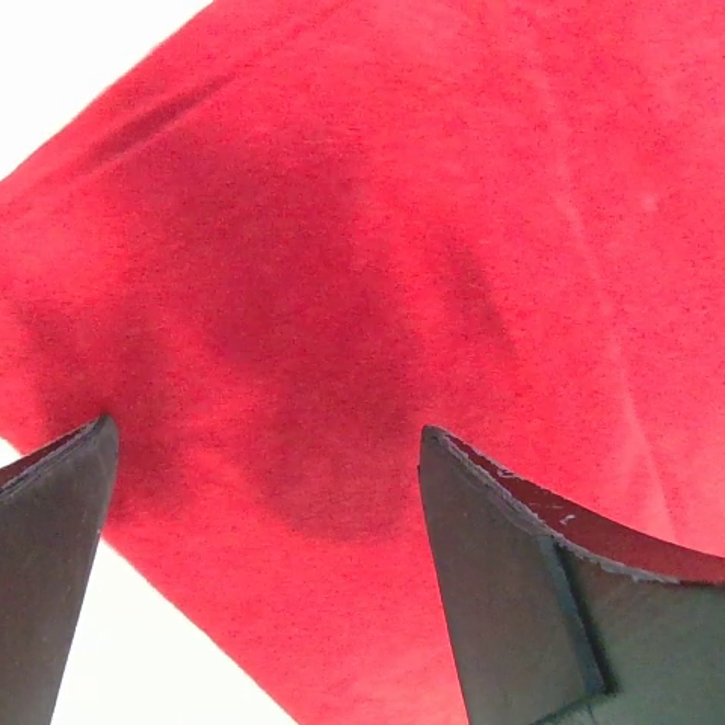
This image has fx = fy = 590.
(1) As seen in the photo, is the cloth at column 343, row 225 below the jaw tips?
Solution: No.
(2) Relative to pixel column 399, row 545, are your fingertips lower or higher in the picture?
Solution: Higher.
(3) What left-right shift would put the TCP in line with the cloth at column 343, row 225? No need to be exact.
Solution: 18 mm to the right.
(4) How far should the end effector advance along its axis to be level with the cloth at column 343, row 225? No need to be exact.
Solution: 32 mm.
